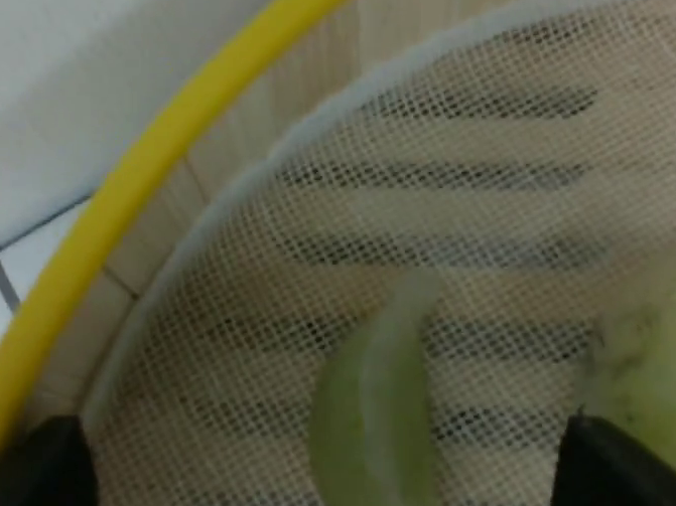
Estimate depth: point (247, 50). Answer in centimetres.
12.5 cm
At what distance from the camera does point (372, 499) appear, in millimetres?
135 mm
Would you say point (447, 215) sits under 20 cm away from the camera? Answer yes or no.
Yes
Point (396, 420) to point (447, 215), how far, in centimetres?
3.5 cm
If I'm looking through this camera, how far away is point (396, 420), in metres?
0.139 m
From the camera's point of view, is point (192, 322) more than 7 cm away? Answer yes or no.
Yes
